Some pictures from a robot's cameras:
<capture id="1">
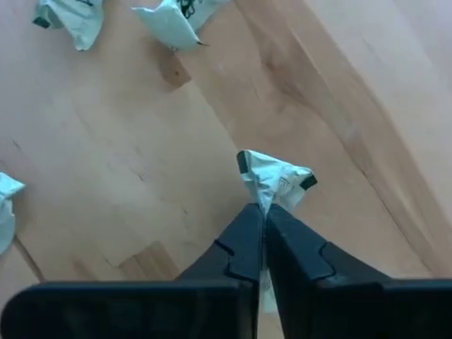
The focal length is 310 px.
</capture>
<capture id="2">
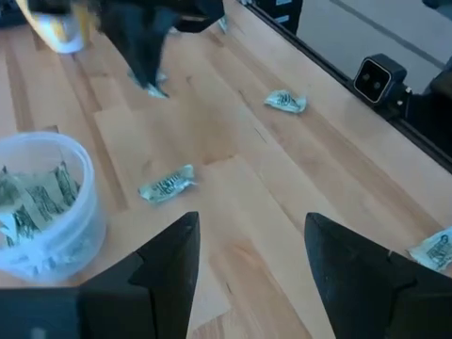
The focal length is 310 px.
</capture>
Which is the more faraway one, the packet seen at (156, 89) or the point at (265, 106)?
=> point at (265, 106)
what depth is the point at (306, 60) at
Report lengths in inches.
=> 17.9
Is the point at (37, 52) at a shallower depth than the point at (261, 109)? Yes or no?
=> no
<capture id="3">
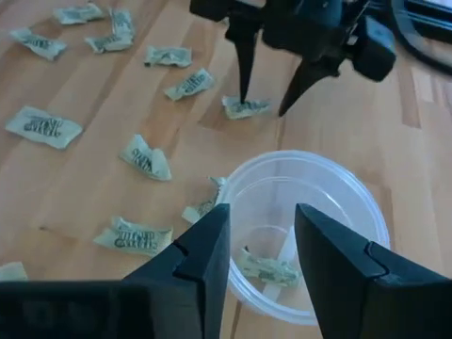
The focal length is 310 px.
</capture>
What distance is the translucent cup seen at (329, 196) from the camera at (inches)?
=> 8.5
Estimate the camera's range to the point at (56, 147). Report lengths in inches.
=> 11.1
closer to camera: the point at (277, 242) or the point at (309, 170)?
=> point at (309, 170)
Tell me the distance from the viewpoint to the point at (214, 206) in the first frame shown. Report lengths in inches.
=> 4.6
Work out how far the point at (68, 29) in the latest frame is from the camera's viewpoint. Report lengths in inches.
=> 14.5
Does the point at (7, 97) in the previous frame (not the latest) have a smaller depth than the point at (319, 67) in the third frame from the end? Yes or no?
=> no
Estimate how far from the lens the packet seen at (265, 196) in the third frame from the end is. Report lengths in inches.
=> 4.0
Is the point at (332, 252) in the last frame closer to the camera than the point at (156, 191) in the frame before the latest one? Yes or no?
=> yes
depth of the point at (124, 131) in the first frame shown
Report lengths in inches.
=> 4.6
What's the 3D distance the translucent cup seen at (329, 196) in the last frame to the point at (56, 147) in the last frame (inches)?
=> 9.4
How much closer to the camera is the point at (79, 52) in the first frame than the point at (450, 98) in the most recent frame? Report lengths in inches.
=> 10.7
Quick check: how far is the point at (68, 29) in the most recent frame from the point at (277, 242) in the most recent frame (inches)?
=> 13.5
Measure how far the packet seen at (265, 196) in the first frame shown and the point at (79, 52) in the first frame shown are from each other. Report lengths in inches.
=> 3.4
